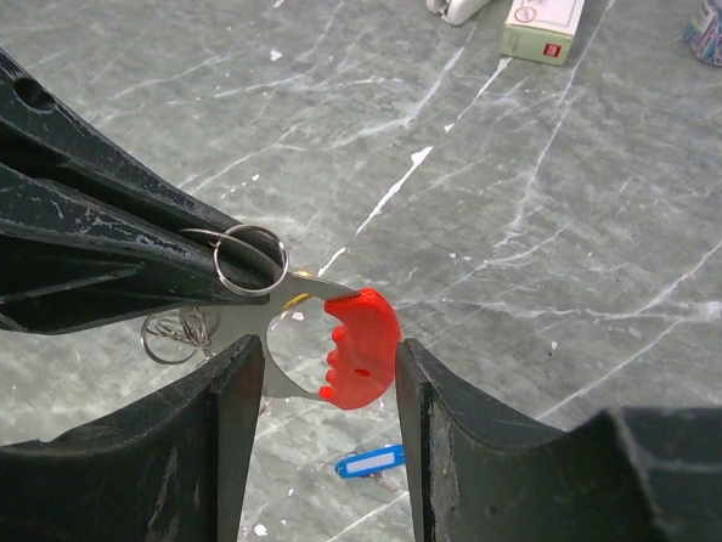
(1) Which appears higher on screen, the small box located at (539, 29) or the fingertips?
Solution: the small box located at (539, 29)
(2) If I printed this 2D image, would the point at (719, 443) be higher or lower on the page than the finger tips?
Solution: lower
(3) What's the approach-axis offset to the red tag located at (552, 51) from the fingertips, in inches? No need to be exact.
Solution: 13
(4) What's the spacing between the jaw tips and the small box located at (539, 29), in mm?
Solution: 361
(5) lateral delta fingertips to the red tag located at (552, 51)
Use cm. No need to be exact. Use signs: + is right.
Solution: 17
